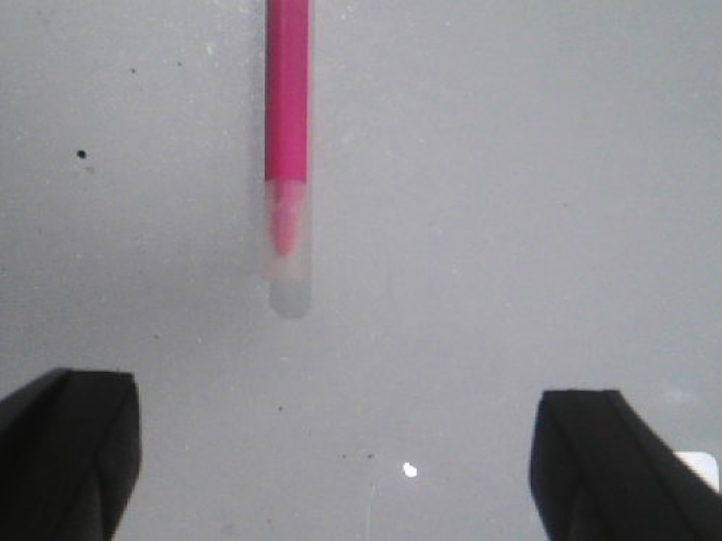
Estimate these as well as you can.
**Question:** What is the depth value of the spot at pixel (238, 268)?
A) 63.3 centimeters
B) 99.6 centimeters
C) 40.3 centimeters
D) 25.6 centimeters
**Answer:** D

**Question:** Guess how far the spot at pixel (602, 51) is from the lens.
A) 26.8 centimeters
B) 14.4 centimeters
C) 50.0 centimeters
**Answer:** A

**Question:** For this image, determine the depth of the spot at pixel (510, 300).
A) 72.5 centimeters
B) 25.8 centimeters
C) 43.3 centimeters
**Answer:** B

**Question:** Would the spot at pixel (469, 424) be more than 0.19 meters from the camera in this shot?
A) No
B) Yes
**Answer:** B

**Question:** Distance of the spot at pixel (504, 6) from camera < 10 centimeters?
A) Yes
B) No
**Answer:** B

